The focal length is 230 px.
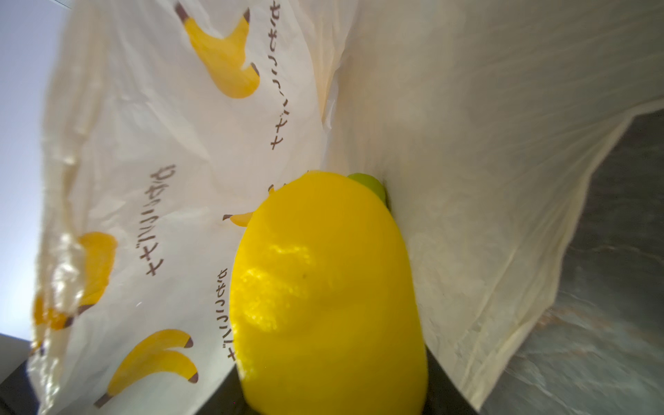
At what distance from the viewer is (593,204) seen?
3.61 inches

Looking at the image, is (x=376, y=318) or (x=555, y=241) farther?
(x=555, y=241)

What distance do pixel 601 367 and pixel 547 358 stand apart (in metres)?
0.020

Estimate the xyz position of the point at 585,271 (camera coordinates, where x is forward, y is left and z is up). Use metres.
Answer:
(0.095, -0.102, -0.027)

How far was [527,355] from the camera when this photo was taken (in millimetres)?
119

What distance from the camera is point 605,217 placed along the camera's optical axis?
8.9cm

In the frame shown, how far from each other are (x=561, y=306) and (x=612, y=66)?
0.092m

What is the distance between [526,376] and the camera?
0.120 metres

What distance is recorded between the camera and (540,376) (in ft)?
0.374

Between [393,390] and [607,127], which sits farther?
[607,127]

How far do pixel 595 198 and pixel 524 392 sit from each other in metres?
0.099

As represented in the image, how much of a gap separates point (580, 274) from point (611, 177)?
0.126 feet

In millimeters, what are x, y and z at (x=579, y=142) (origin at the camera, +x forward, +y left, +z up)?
(94, -99, 22)

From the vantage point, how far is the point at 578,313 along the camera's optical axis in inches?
3.87

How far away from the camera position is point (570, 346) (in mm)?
101

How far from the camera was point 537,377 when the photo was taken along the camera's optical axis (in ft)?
0.378

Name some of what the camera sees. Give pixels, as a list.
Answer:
- yellow round fruit [323,287]
